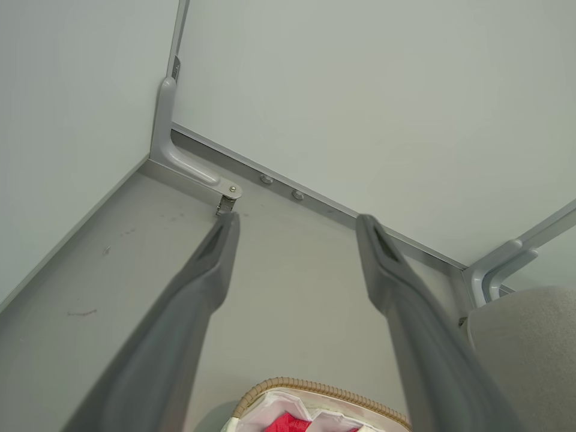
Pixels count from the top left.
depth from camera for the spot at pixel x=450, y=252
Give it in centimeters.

85.0 centimeters

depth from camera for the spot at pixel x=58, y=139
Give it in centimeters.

31.4 centimeters

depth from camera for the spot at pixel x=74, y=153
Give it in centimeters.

35.7 centimeters

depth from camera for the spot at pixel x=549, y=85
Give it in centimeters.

51.5 centimeters

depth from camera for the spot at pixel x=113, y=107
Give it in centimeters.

38.8 centimeters

